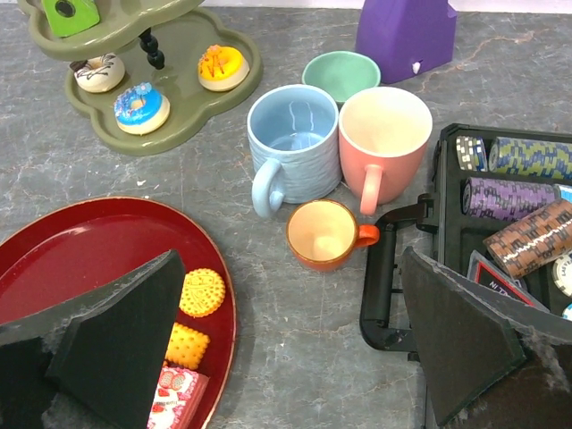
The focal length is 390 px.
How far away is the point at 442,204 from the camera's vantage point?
0.350 metres

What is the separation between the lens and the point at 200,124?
499 mm

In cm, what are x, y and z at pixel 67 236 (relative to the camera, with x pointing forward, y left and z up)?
(44.0, 24.7, -2.5)

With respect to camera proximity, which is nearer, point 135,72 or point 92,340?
point 92,340

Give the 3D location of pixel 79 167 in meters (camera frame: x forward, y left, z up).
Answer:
(0.495, 0.262, 0.060)

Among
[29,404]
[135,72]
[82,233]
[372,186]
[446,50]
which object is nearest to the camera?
[29,404]

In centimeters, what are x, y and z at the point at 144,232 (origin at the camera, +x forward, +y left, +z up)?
(43.1, 15.6, -2.0)

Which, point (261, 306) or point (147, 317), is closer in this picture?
point (147, 317)

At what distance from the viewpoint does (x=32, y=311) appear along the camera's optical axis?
0.401m

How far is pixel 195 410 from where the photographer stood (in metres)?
0.315

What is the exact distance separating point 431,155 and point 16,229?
0.492 metres

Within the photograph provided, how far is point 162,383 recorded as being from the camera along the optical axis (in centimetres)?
31.3

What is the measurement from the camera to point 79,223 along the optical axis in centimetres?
44.4

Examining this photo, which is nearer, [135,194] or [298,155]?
[298,155]

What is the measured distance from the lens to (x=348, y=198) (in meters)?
0.423

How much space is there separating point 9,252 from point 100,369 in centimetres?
42.4

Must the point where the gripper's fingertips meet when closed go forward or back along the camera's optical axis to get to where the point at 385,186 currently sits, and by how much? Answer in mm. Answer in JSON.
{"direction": "forward", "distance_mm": 211}

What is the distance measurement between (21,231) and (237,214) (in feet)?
0.769

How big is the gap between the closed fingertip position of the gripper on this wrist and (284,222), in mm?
269

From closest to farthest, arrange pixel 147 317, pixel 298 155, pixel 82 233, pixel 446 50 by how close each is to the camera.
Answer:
pixel 147 317, pixel 298 155, pixel 82 233, pixel 446 50

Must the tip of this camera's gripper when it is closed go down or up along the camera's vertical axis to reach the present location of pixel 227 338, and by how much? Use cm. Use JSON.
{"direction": "down", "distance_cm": 9.7}

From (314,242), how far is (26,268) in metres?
0.319

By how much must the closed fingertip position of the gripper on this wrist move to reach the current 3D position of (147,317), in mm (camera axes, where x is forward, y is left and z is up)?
(-36, 42, -13)

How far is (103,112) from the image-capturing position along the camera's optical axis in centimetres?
52.8

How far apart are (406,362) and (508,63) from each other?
1.349ft

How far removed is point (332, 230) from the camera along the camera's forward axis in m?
0.360

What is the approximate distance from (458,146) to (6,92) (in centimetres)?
63.7
